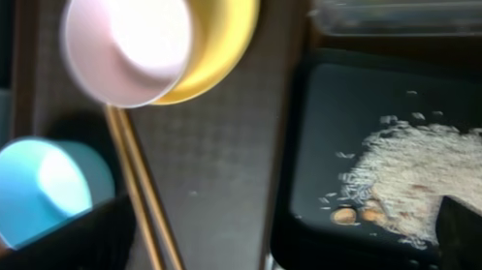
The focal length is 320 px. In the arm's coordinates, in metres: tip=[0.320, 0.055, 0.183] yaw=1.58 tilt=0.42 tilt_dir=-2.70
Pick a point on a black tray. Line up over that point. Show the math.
Black tray: pixel (352, 85)
Going straight down, the gripper lands at: (321, 135)
Error right in the image ≈ 0.027 m
Error up in the image ≈ 0.045 m
Image right, in the arm's axes = (cos(yaw), sin(yaw)) = (cos(1.58), sin(1.58)) = (-0.009, 1.000)
Image up, in the arm's axes = (-sin(yaw), cos(yaw)) = (-1.000, -0.009)
Move = error right * image right + error up * image up = 0.027 * (-0.009, 1.000) + 0.045 * (-1.000, -0.009) = (-0.045, 0.027) m
Goal = tip + move = (0.320, 0.055) + (-0.045, 0.027) = (0.275, 0.082) m
Distance to move = sqrt((-0.045)^2 + 0.027^2) = 0.052 m
Lined up before moving (within 0.02 m)? 0.052 >= 0.02, so no
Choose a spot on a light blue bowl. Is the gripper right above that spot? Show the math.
Light blue bowl: pixel (48, 180)
Going straight down, the gripper lands at: (321, 135)
Error right in the image ≈ -0.293 m
Error up in the image ≈ -0.058 m
Image right, in the arm's axes = (cos(yaw), sin(yaw)) = (cos(1.58), sin(1.58)) = (-0.009, 1.000)
Image up, in the arm's axes = (-sin(yaw), cos(yaw)) = (-1.000, -0.009)
Move = error right * image right + error up * image up = -0.293 * (-0.009, 1.000) + (-0.058) * (-1.000, -0.009) = (0.061, -0.292) m
Goal = tip + move = (0.320, 0.055) + (0.061, -0.292) = (0.381, -0.237) m
Distance to move = sqrt(0.061^2 + (-0.292)^2) = 0.298 m
Lined up (within 0.02 m)? 0.298 >= 0.02, so no
